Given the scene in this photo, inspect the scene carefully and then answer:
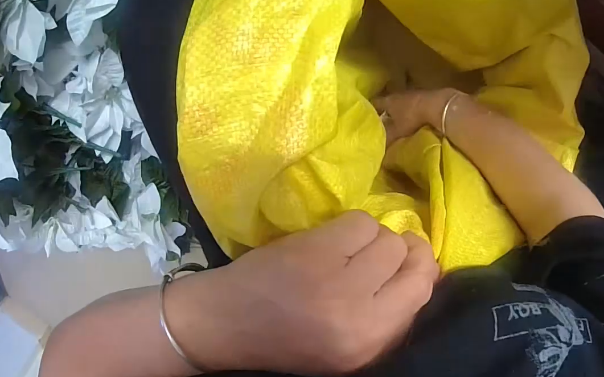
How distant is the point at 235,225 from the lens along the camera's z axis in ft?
0.52

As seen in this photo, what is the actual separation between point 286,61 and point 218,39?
0.103 ft

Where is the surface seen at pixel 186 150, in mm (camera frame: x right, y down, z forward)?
(-51, -18, 148)

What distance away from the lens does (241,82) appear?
0.467 ft

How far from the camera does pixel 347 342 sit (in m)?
0.13

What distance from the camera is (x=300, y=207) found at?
160 millimetres

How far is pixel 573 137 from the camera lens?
0.30m

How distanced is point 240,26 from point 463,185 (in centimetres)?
22.6

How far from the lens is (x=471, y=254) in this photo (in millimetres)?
218

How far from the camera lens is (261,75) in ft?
0.47

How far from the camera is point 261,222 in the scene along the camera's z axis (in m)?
0.16

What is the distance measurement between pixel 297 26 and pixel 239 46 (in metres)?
0.03

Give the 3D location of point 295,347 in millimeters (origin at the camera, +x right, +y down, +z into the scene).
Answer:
(-5, 66, 137)

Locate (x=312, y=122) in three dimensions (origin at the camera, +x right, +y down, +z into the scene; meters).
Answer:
(0.003, -0.027, 0.141)

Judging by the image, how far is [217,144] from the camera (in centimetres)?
14.9
